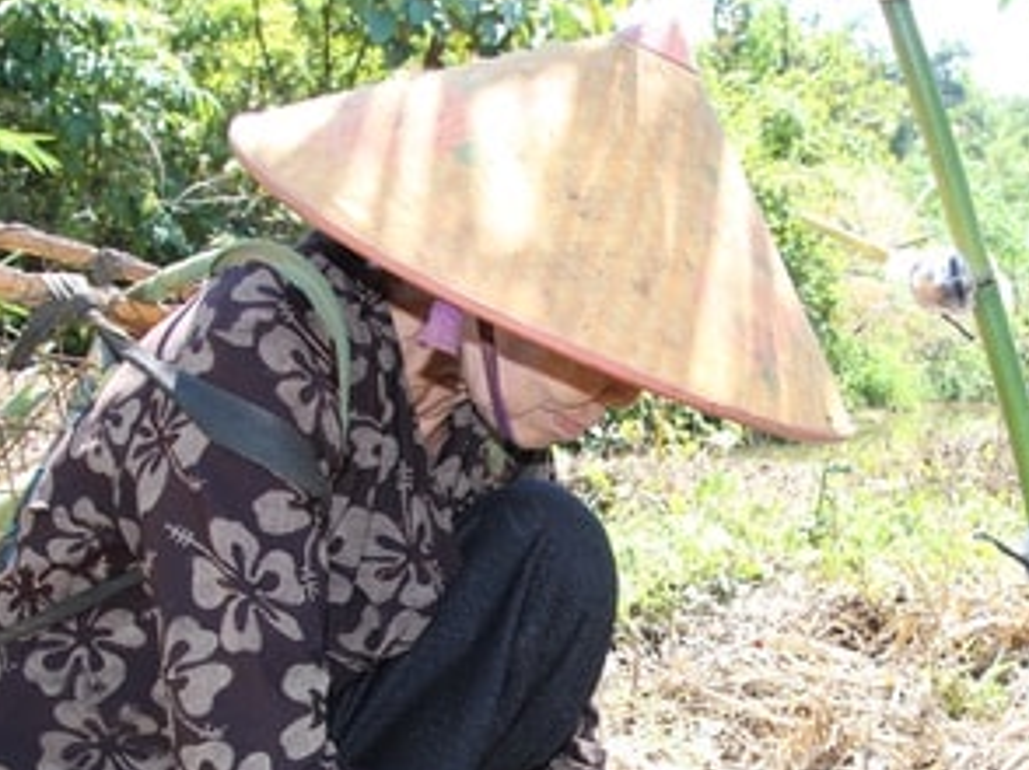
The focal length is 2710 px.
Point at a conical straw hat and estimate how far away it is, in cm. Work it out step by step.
Position in the image: (568, 215)
Edge pixels: (239, 117), (834, 383)
Span in the image = √((834 − 239)² + (383 − 117)²) = 652 px
Physical span ≈ 40.3 cm
Distance = focal length × physical span ÷ span in the image = 2710 × 40.3 ÷ 652 = 167.5 cm
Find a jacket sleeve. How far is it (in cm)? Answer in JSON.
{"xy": [281, 684], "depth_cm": 176.4}
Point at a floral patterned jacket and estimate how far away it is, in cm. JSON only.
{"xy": [257, 666], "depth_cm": 175.2}
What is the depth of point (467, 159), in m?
1.67
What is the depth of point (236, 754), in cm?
176.4
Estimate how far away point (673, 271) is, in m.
1.67
